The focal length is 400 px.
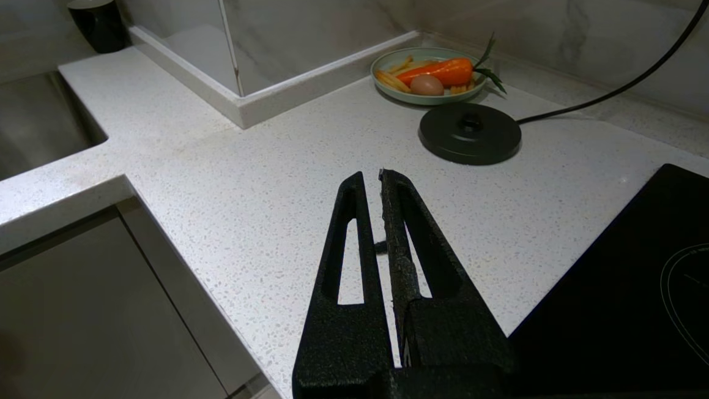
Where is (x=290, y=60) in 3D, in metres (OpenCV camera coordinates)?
(-0.102, -0.219, 0.620)

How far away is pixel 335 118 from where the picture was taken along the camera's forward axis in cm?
62.5

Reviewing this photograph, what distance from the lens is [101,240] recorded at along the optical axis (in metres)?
0.579

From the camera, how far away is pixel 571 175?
51.2 centimetres

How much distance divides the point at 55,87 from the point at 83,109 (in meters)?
0.147

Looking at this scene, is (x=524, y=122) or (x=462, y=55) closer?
(x=524, y=122)

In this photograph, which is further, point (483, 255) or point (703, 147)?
point (703, 147)

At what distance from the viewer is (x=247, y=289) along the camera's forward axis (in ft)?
1.303

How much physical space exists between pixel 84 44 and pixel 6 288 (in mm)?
590

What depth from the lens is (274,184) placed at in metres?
0.514

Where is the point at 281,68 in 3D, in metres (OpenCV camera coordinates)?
(-0.115, -0.205, 0.617)

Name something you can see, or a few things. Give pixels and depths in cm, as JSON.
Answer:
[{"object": "counter", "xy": [248, 181], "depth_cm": 51.9}]

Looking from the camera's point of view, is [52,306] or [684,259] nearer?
[684,259]

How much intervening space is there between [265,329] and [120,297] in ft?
1.385

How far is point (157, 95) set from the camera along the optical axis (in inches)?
27.43

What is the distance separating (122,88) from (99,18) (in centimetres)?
20.4

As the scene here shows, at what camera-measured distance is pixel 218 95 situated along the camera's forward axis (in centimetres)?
61.8

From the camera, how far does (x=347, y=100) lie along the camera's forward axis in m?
0.665
